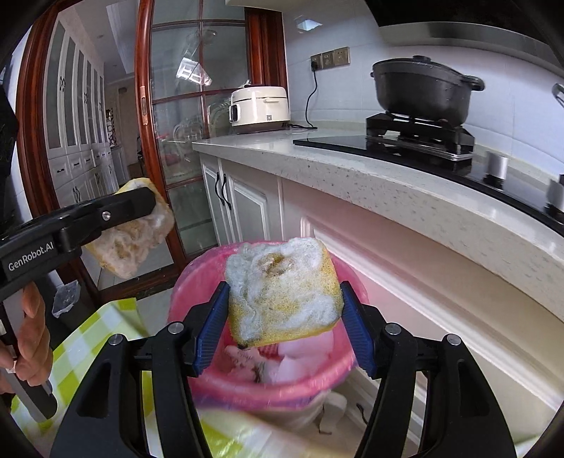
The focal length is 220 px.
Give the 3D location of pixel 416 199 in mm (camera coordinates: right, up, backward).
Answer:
(112, 28, -158)

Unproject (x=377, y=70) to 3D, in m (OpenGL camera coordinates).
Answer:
(0.196, 0.340, -0.327)

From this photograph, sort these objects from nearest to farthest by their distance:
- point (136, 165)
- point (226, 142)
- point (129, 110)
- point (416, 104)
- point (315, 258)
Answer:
1. point (315, 258)
2. point (416, 104)
3. point (226, 142)
4. point (129, 110)
5. point (136, 165)

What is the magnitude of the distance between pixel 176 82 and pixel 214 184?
0.69 metres

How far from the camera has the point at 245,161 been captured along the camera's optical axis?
44.0 cm

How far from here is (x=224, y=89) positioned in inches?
41.08

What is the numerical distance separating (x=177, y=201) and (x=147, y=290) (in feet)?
2.06

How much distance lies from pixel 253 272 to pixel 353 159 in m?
0.21

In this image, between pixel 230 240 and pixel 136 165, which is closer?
pixel 230 240

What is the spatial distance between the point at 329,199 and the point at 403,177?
0.397ft

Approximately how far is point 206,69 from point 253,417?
142.4 centimetres

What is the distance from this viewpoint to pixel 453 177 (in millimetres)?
175

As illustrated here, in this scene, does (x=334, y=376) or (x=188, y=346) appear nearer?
(x=188, y=346)

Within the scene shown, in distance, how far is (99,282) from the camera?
1.22 meters

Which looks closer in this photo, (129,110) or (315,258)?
(315,258)

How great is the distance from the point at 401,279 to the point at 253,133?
86.6cm

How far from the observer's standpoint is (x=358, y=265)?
0.29 m

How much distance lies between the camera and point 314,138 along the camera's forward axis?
393mm

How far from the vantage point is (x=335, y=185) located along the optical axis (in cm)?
24.0

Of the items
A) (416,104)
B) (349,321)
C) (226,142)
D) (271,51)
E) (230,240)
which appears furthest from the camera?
(271,51)

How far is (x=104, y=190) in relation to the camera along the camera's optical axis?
1.92 m

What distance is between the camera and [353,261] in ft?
0.98

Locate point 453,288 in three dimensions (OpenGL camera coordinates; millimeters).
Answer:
(171, -56, -164)
